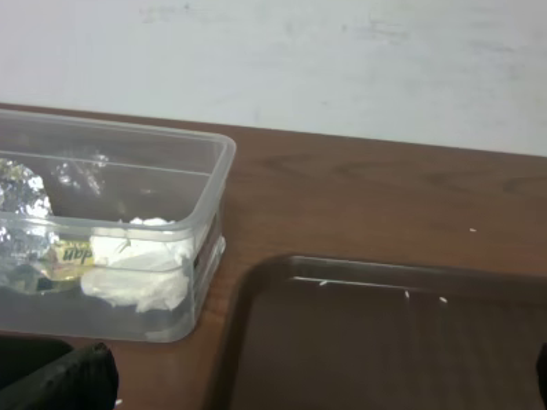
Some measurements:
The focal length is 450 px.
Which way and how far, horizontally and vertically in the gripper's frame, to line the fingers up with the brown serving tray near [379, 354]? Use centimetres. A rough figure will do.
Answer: right by 3 centimetres, down by 15 centimetres
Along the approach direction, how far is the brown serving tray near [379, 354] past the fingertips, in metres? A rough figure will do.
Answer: 0.16 metres
